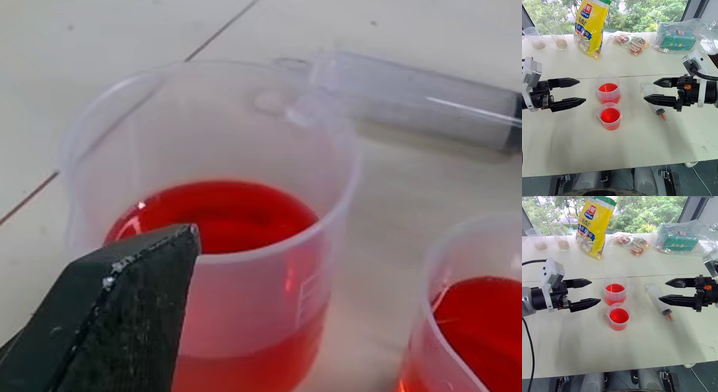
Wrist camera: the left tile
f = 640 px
Prompt: How far away does the syringe located at column 428, row 102 sit from the point where this was shot?
Response: 0.361 metres

Prompt: Work out how far point column 313, row 235 is from the camera's viewpoint.
Response: 0.182 metres

Prompt: is point column 253, row 223 closer than 0.5 metres to the camera
Response: yep

